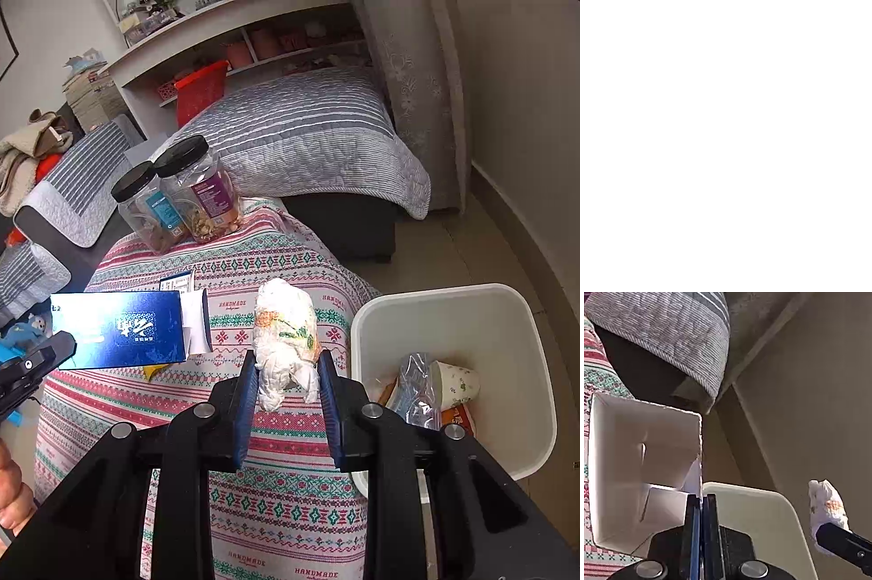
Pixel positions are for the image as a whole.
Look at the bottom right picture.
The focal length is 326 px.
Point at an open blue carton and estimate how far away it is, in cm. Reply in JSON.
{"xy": [644, 477], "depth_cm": 13.8}
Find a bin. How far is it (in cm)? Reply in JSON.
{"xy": [770, 524], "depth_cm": 52.4}
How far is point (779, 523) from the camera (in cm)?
51.7
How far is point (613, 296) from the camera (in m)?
0.429
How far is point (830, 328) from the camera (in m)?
0.804
